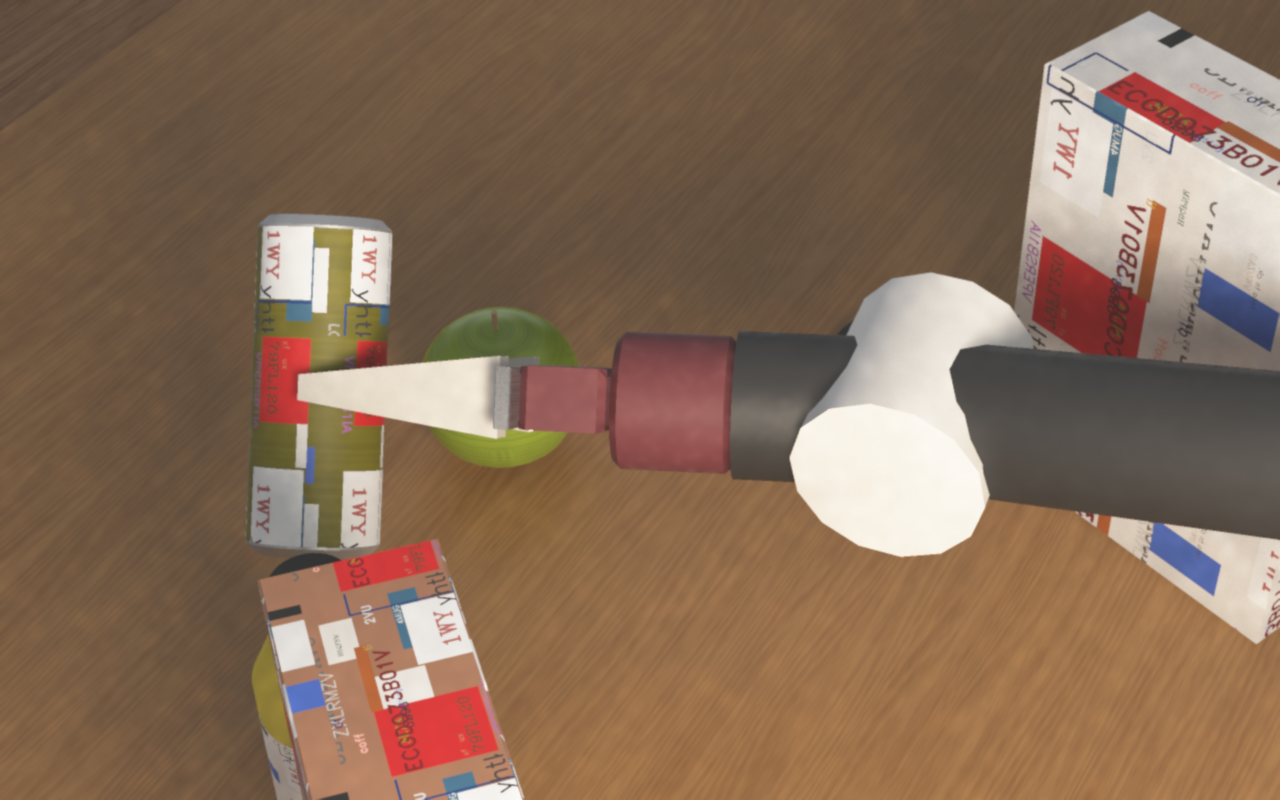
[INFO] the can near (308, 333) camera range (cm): 82
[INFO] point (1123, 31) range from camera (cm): 87
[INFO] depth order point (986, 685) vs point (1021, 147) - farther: point (1021, 147)
